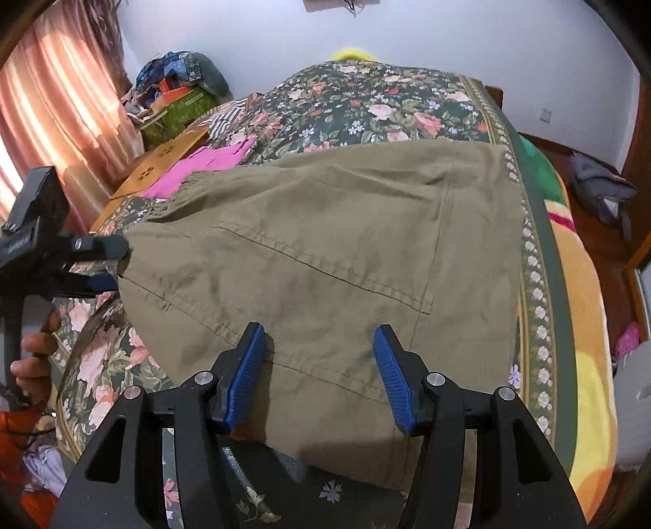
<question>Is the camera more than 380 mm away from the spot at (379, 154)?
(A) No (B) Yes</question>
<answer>A</answer>
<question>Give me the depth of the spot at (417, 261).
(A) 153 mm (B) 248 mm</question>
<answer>A</answer>
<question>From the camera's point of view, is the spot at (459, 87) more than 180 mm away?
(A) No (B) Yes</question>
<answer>B</answer>
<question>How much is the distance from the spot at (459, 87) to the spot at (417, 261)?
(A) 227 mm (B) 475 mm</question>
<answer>B</answer>
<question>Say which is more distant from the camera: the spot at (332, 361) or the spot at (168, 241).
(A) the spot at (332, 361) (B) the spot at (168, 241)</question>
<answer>B</answer>
